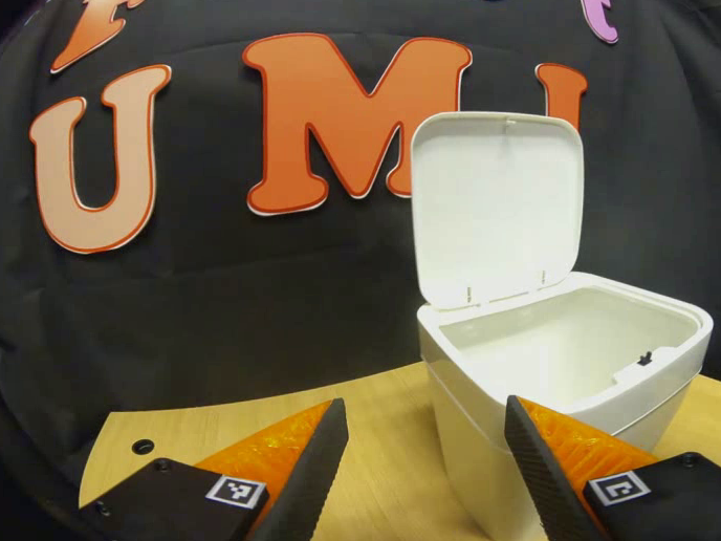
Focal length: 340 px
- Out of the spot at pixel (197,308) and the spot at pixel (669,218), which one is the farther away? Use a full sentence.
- Looking at the spot at pixel (197,308) and the spot at pixel (669,218), the one further back is the spot at pixel (669,218).
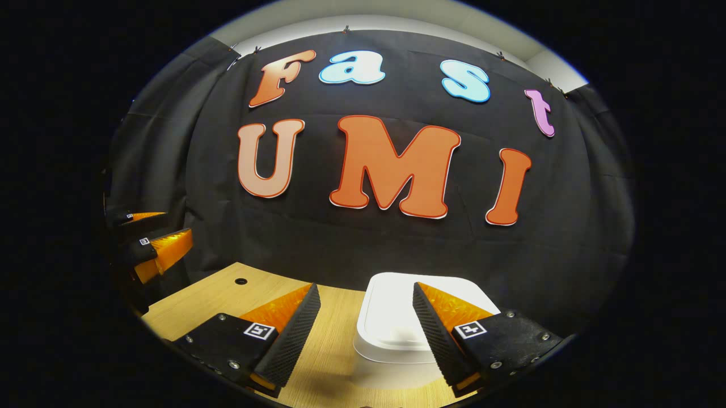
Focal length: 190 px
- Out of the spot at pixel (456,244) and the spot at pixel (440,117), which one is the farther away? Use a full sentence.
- Looking at the spot at pixel (456,244) and the spot at pixel (440,117), the one further back is the spot at pixel (456,244).
